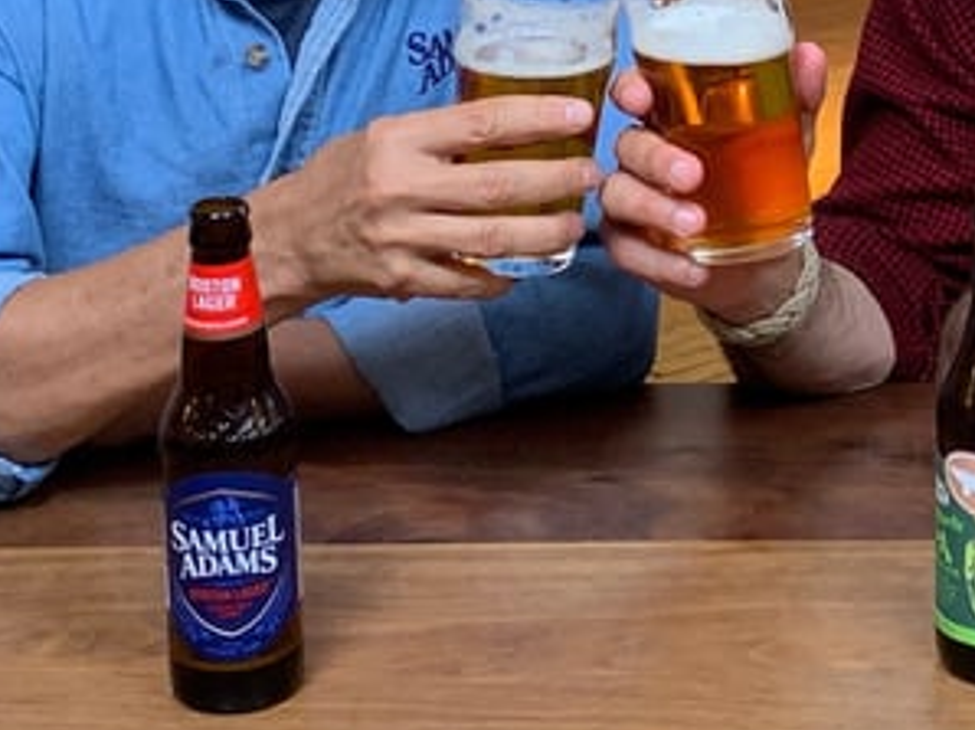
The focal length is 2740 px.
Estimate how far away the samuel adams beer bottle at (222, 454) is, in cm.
126.5
